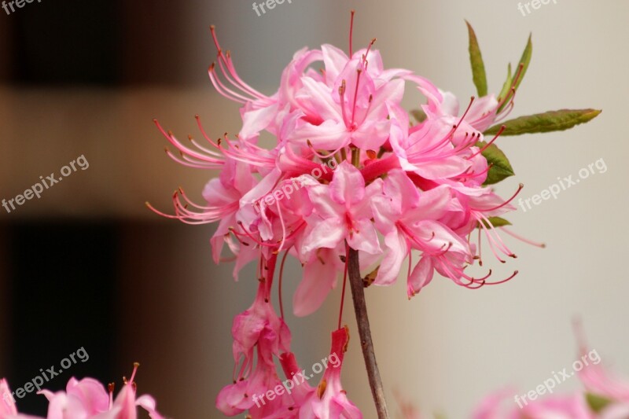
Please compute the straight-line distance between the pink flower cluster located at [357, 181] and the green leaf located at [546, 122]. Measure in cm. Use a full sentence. Between the pink flower cluster located at [357, 181] and the green leaf located at [546, 122], the distance is 7.5cm.
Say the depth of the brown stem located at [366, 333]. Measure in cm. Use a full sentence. Seen from the camera, the brown stem located at [366, 333] lies at a depth of 33.7cm.
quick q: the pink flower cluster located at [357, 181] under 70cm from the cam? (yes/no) yes
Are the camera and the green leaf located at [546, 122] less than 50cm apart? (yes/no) yes
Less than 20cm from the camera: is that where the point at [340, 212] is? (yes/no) no
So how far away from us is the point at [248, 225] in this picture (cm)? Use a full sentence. The point at [248, 225] has a depth from the camera of 35.1cm.
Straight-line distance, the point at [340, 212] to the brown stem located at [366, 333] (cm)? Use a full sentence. distance from the point at [340, 212] to the brown stem located at [366, 333] is roughly 3.8cm
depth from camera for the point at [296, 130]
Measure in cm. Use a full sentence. In camera coordinates, the point at [296, 130] has a depth of 33.9cm.
